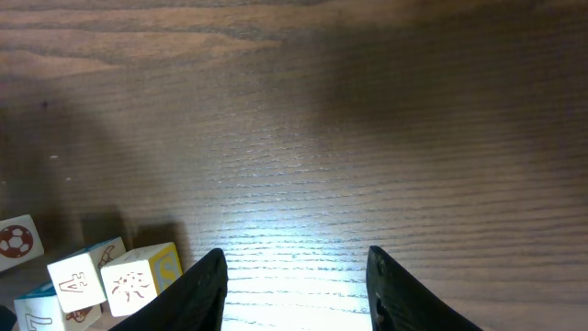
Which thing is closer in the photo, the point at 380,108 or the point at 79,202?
the point at 380,108

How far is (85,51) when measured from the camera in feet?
0.626

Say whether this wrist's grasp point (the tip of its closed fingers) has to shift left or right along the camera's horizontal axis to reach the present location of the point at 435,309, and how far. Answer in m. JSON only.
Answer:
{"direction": "right", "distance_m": 0.029}

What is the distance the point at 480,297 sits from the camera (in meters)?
0.174

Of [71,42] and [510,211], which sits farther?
[71,42]

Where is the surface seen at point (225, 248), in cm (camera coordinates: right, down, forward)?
(-4.2, 5.4, 19.0)

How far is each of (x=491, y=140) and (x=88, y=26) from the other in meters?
0.255

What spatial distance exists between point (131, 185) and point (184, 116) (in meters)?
0.058

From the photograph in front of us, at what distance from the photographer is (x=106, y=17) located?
0.188 m

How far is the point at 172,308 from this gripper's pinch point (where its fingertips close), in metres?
0.043

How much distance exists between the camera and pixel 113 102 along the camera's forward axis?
19.1 centimetres

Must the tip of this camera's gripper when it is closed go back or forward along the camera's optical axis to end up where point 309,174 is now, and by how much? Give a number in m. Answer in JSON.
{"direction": "forward", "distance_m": 0.085}

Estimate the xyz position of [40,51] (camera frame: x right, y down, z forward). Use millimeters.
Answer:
(-165, -75, 195)

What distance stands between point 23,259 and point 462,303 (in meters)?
0.276

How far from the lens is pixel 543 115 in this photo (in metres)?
0.162

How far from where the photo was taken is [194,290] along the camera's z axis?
67mm

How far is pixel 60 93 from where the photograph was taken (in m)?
0.195

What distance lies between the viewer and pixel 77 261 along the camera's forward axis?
0.171 m

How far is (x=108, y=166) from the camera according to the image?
19.5cm

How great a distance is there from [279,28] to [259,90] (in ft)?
0.124

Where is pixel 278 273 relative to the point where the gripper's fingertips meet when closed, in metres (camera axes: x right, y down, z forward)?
(-0.008, 0.034, 0.092)

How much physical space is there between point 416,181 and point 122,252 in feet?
0.628

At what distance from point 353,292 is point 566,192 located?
132mm

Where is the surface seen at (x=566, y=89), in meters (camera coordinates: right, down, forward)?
(0.149, -0.040, 0.160)
